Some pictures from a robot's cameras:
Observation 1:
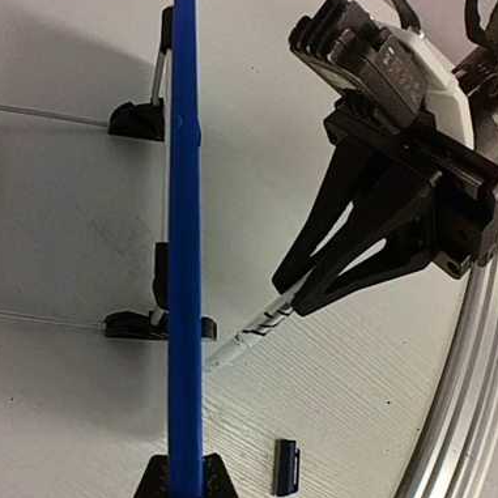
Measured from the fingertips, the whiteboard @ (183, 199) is 61 millimetres away.
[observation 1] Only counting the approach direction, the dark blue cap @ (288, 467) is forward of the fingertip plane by 124 millimetres.
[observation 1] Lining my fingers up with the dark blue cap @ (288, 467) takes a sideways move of 68 millimetres to the right.
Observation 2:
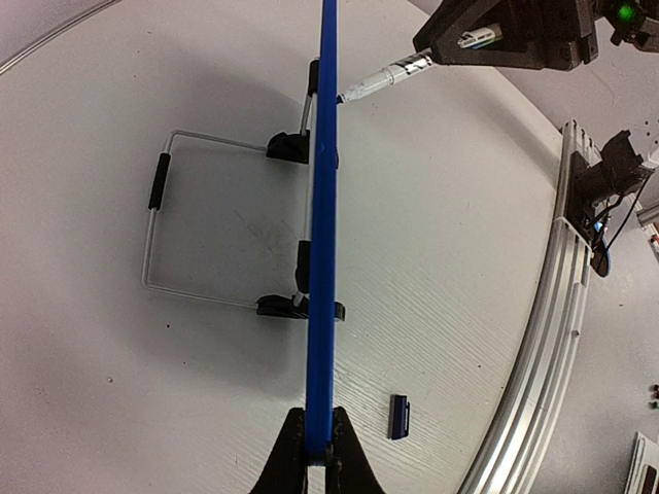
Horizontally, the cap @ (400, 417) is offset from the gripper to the right.
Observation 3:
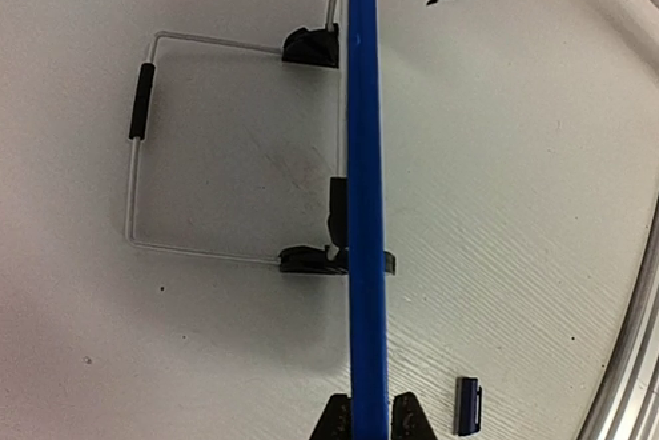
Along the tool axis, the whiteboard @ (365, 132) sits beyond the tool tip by 15 millimetres.
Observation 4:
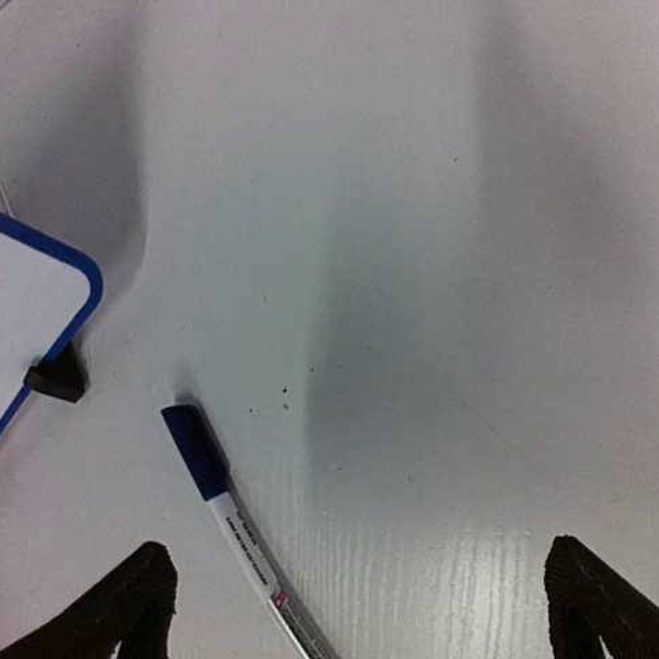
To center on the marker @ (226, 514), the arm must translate left.
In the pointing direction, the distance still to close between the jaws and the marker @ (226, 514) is 66 millimetres.
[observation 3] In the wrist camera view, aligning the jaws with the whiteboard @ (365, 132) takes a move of 3 millimetres to the left and 59 millimetres up.
